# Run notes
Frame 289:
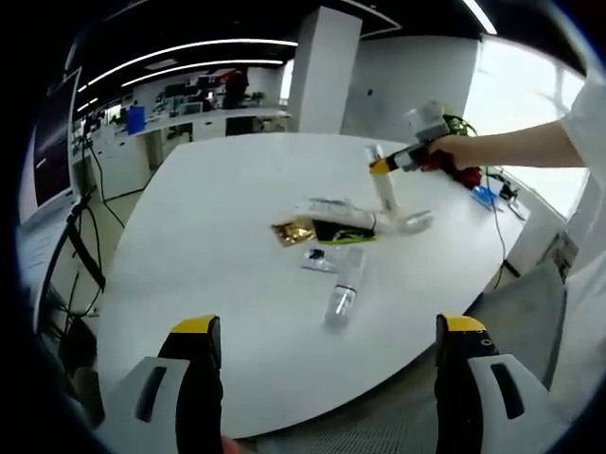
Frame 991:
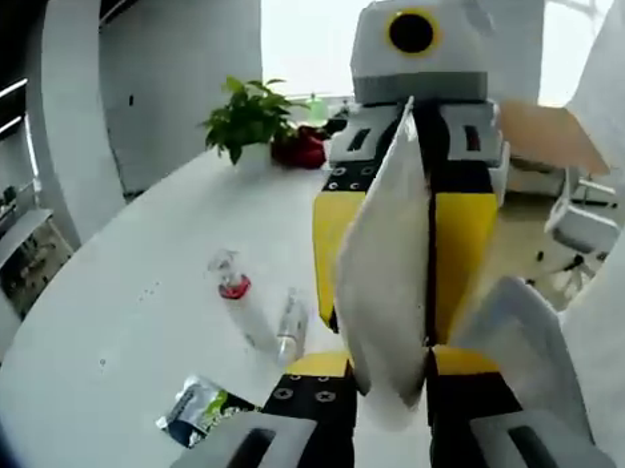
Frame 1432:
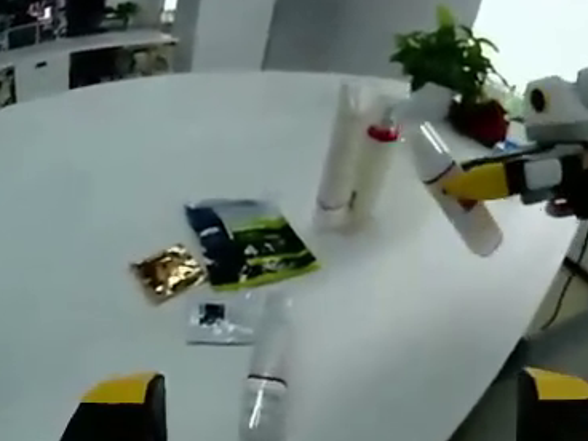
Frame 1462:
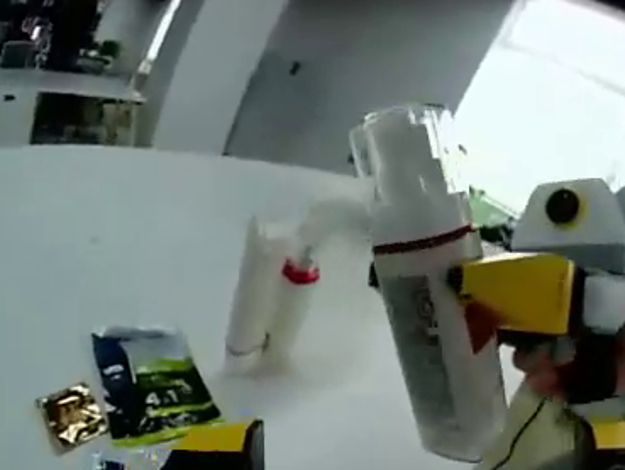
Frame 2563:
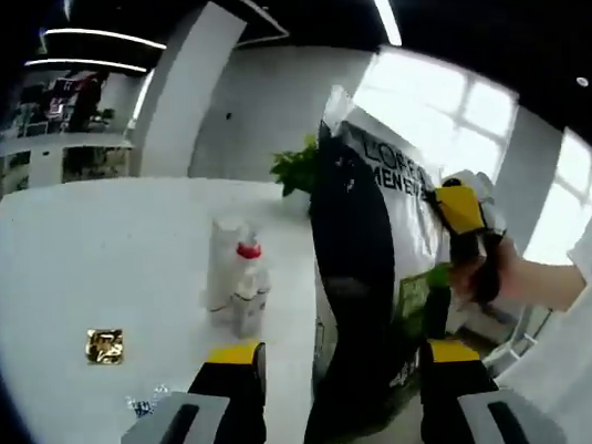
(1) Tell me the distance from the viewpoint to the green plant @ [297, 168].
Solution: Roughly 104.2 cm.
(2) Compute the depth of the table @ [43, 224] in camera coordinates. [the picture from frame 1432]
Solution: Roughly 34.3 cm.
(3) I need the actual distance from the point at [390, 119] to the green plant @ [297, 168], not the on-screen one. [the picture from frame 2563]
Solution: Roughly 167.8 cm.
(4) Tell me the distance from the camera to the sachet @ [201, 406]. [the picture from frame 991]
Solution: Roughly 32.9 cm.
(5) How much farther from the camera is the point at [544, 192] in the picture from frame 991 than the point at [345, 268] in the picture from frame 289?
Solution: 155.2 cm.
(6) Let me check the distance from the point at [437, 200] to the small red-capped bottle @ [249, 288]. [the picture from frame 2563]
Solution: Roughly 26.5 cm.
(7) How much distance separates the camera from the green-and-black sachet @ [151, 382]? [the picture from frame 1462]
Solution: Roughly 32.0 cm.
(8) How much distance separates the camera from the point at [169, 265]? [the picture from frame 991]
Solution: Roughly 63.3 cm.
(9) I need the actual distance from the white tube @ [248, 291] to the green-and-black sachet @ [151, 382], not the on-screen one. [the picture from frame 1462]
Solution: Roughly 14.3 cm.
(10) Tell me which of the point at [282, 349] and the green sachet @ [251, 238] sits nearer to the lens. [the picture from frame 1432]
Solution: The point at [282, 349].
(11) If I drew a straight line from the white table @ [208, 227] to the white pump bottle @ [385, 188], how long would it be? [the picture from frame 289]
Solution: Roughly 35.7 cm.
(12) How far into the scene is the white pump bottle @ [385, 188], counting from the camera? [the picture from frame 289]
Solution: Roughly 39.0 cm.
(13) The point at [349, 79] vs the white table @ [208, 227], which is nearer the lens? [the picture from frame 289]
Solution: The white table @ [208, 227].
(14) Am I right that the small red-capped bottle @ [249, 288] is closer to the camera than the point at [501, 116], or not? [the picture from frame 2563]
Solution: Yes.
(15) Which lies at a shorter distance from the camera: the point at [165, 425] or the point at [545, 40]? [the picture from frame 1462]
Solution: The point at [165, 425].
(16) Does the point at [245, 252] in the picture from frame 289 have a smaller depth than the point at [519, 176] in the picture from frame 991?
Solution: Yes.
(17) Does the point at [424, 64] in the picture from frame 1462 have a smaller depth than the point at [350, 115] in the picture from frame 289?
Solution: Yes.
